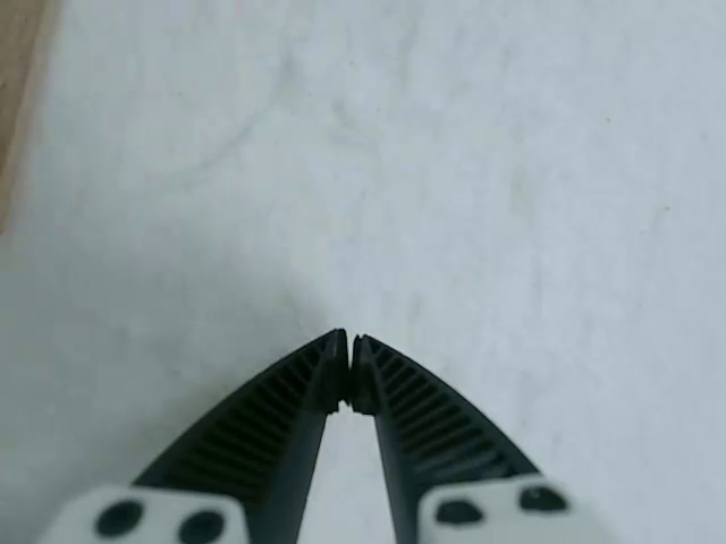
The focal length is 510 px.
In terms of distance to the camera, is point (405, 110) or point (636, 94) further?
point (636, 94)

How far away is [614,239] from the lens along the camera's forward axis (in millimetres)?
189

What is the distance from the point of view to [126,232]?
135 millimetres

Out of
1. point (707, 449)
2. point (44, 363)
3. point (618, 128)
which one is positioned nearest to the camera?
point (44, 363)

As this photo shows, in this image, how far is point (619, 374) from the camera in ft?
0.632

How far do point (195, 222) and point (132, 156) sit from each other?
0.076ft

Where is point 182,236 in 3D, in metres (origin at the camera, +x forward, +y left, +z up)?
(0.138, 0.052, 0.010)

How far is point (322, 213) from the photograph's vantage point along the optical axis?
0.148 meters

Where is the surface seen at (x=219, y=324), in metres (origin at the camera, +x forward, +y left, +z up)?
(0.141, 0.043, -0.014)

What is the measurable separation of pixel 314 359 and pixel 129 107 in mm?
83

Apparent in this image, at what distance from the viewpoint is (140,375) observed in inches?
5.32

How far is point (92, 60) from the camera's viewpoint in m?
0.132

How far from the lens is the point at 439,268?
159 mm

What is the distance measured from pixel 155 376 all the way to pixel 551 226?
0.135m

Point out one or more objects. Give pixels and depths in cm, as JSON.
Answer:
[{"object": "worktop", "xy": [511, 170], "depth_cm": 17.3}]

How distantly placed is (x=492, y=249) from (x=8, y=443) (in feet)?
0.482

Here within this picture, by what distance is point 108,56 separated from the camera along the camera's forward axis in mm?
133

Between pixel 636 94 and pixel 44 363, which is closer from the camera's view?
pixel 44 363
